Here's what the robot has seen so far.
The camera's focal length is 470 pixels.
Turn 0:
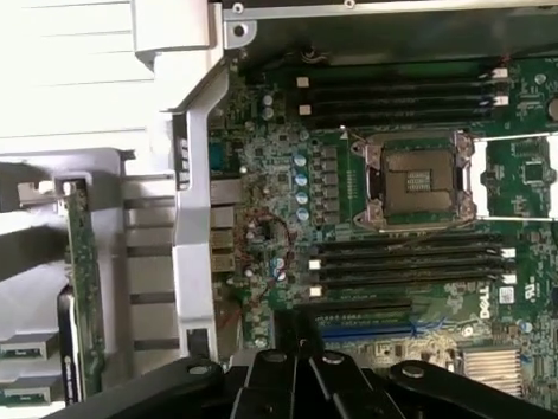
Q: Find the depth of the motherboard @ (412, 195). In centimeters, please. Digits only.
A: 36.6
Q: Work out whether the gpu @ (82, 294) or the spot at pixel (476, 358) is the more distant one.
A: spot at pixel (476, 358)
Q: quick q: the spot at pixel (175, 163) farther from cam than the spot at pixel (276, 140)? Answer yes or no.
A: no
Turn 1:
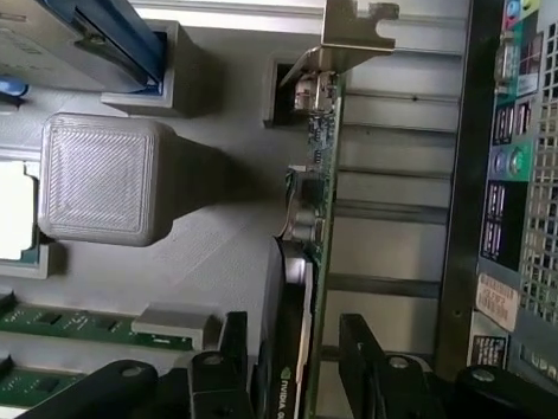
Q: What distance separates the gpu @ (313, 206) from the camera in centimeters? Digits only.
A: 17.3
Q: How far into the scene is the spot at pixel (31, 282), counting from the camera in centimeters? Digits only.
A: 24.7
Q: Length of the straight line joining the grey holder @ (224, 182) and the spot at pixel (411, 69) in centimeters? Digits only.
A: 11.4
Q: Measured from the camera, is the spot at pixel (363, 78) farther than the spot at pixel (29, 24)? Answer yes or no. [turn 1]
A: yes
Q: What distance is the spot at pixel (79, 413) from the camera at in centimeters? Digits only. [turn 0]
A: 8.6
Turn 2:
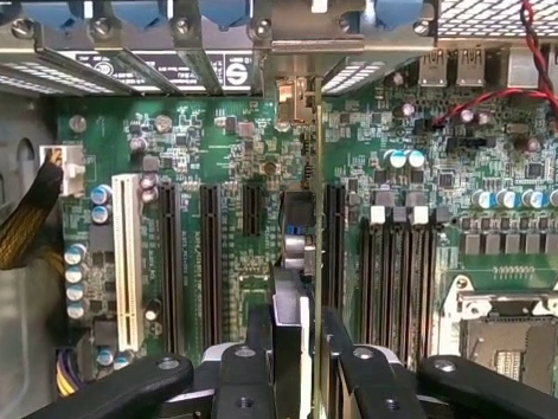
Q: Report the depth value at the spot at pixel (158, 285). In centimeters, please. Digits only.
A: 23.5
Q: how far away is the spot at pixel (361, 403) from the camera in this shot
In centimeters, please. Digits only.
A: 8.9
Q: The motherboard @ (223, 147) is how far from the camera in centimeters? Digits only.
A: 23.0
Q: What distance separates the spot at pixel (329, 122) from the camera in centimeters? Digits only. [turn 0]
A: 35.8
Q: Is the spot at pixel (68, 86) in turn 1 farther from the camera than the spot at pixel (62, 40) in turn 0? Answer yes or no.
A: no
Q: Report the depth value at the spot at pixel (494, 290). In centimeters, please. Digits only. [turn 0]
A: 37.6
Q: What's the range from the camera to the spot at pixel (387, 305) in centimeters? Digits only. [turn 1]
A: 25.2
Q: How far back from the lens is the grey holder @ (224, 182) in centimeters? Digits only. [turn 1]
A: 24.2
